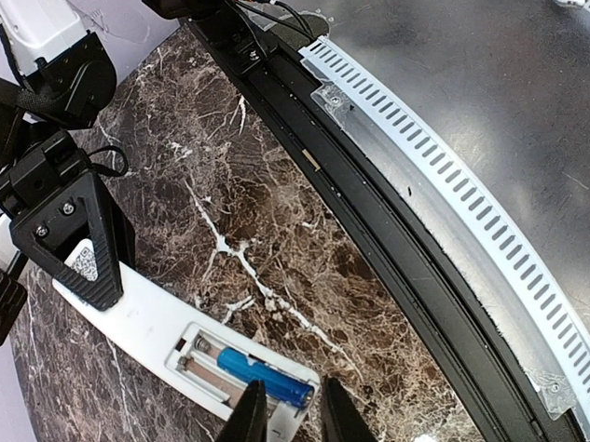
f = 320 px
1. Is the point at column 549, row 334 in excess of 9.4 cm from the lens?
yes
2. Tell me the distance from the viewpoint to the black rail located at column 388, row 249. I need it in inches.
10.6
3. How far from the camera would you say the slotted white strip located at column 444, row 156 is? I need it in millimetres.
270
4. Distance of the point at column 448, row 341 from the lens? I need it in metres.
0.232
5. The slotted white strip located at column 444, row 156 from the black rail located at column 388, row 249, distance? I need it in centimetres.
10.1
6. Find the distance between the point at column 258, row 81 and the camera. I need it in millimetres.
372
